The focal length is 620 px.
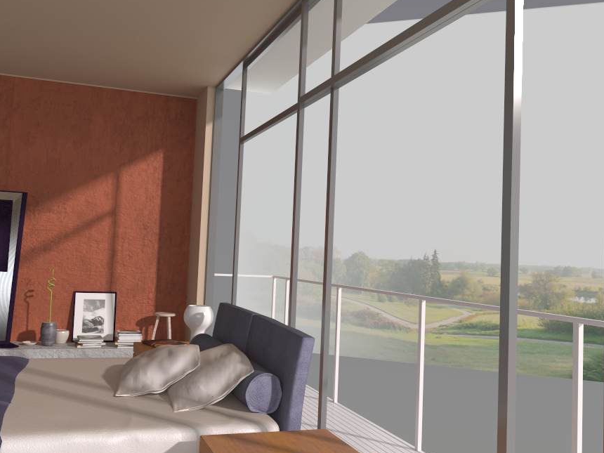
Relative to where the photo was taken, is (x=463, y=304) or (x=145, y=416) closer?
(x=145, y=416)

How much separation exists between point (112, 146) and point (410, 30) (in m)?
4.88

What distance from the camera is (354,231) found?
23.6 meters

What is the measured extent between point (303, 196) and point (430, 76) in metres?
6.52

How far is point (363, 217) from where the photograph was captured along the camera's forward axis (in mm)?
23557

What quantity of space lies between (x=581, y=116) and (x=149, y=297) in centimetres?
1869

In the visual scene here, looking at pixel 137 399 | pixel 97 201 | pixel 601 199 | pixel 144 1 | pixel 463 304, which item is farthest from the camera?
pixel 601 199

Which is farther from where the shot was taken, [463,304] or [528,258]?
[528,258]

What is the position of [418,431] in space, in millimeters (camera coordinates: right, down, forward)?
(759, 1342, 4132)

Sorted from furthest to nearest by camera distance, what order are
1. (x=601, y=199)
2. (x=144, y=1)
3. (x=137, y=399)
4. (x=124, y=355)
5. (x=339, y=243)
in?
1. (x=339, y=243)
2. (x=601, y=199)
3. (x=124, y=355)
4. (x=144, y=1)
5. (x=137, y=399)

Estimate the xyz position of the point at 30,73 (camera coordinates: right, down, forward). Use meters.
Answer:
(-2.93, -1.65, 6.60)

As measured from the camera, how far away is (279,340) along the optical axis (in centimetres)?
317

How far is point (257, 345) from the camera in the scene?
3469mm

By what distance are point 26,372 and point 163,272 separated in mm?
3634

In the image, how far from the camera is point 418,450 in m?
4.13

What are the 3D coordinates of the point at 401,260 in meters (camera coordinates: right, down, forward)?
(3.64, 1.26, 23.02)

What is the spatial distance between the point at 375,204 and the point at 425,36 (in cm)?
2062

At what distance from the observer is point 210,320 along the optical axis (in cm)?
466

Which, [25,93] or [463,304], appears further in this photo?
[25,93]

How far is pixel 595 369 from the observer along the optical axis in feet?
68.2

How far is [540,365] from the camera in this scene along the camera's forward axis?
70.0 feet

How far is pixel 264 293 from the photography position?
2466 cm

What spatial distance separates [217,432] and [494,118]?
21403 millimetres
